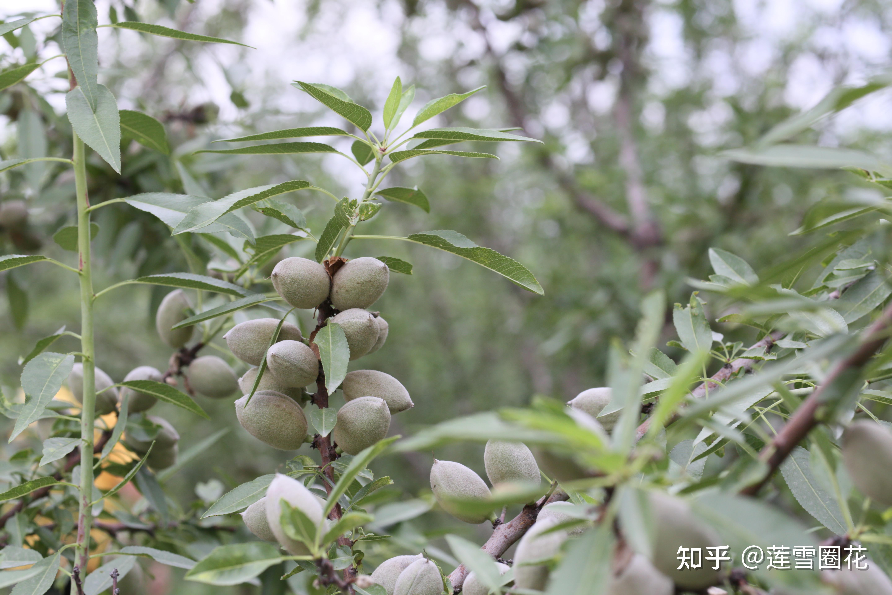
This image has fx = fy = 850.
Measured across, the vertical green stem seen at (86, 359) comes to 0.005 m.
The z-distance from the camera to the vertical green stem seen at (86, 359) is 0.414 m.
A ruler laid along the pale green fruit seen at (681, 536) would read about 0.032 m.
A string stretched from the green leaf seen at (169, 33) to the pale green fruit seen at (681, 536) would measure 0.346 m.
